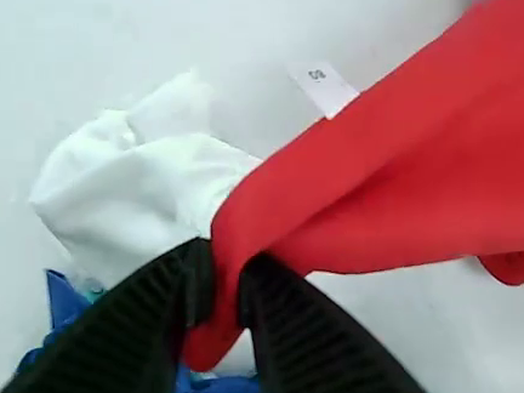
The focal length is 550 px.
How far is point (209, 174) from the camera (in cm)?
29.5
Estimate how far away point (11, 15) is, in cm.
39.4
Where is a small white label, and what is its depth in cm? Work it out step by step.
Pixel: (317, 78)
Edge pixels: (308, 94), (335, 70)
Apparent span = √((335 - 308)² + (94 - 70)²) = 36 px
Actual span ≈ 2.0 cm
Distance = focal length · actual span / apparent span = 550 · 2.0 / 36 = 30.6 cm
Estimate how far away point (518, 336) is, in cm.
27.6
